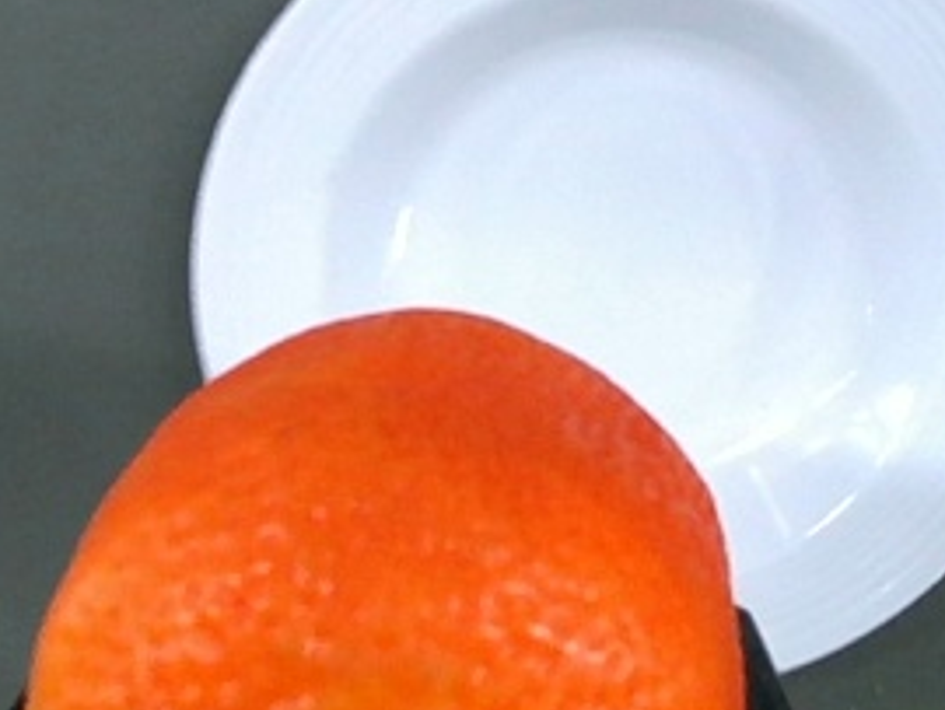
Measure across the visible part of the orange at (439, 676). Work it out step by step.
Actual span ≈ 6.0 cm
Edges: (29, 676), (740, 676)
Span in the image = 740 − 29 = 711 px
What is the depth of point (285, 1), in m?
0.368
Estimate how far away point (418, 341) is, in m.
0.129
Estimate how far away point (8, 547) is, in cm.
40.1
